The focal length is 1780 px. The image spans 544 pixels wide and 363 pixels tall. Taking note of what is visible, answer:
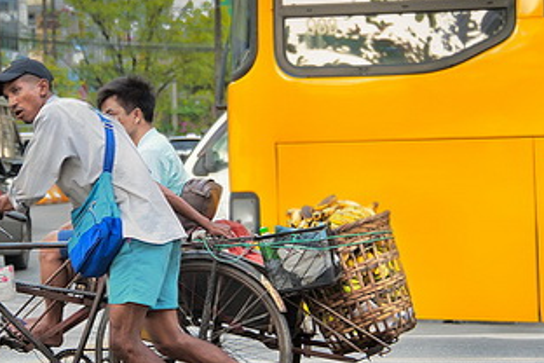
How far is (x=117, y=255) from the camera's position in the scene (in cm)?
663

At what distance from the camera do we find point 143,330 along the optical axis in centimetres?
700

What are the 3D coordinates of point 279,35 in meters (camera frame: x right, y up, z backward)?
(0.04, 0.68, -8.28)

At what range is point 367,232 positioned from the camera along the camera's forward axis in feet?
23.4

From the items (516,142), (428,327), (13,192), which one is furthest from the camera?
(428,327)

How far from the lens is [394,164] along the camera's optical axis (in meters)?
8.18

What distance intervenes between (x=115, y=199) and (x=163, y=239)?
0.76ft

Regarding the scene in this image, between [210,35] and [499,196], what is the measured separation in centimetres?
6614

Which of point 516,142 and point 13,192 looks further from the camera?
point 516,142

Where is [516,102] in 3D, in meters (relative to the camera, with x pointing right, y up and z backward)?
(1.11, 0.36, -8.10)

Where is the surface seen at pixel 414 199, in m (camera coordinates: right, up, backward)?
(0.65, -0.08, -8.18)

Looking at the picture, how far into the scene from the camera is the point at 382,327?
23.5 ft

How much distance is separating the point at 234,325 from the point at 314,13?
185 centimetres

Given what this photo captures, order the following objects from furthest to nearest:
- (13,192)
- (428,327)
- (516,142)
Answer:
(428,327)
(516,142)
(13,192)

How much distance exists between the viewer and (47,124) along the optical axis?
6.51m

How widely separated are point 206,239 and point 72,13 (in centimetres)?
6766

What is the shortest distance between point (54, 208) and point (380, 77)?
33.6m

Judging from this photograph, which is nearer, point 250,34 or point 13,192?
point 13,192

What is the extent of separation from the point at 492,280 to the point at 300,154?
1045mm

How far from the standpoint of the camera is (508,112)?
26.6ft

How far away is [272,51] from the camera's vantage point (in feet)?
27.2

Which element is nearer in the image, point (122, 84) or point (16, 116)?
point (16, 116)

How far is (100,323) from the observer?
688cm
